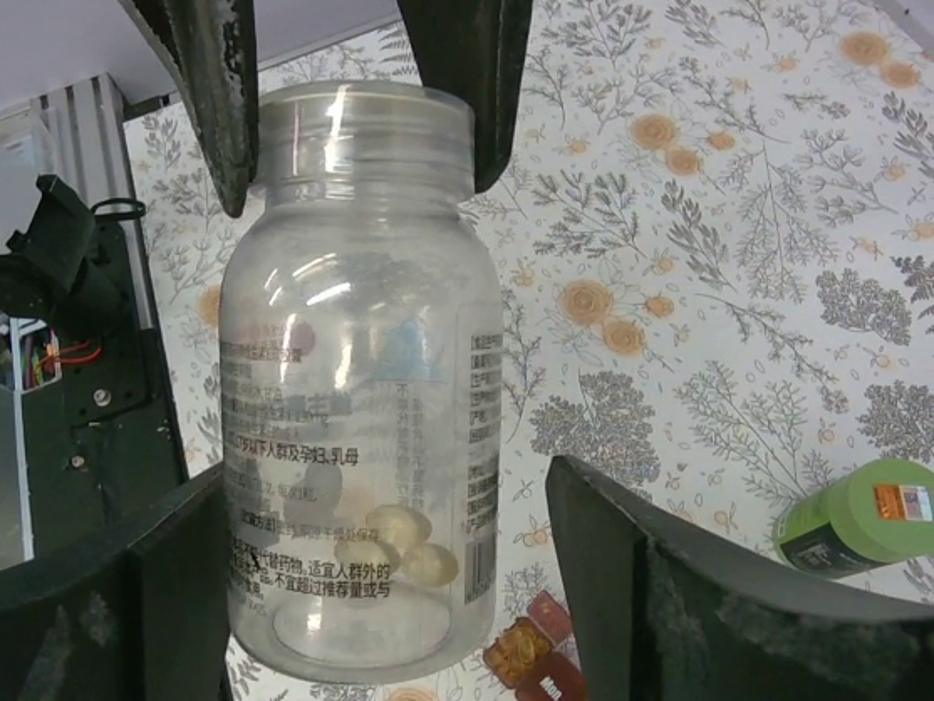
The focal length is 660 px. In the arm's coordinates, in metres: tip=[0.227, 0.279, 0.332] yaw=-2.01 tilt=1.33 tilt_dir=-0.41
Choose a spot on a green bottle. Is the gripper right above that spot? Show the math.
Green bottle: pixel (864, 524)
Spot straight below the gripper: (396, 474)
Error right in the image ≈ 0.207 m
Error up in the image ≈ 0.033 m, after correcting for the viewing angle (in raw pixels, the point is below the landing spot)
Image right, in the arm's axes = (cos(yaw), sin(yaw)) = (cos(-2.01), sin(-2.01)) = (-0.425, -0.905)
Image up, in the arm's axes = (-sin(yaw), cos(yaw)) = (0.905, -0.425)
Move = error right · image right + error up · image up = 0.207 · (-0.425, -0.905) + 0.033 · (0.905, -0.425) = (-0.058, -0.201) m
New position = tip + move = (0.227, 0.279) + (-0.058, -0.201) = (0.169, 0.078) m
Distance to move = √((-0.058)² + (-0.201)²) = 0.209 m
Lined up (within 0.02 m)? 0.209 ≥ 0.02, so no
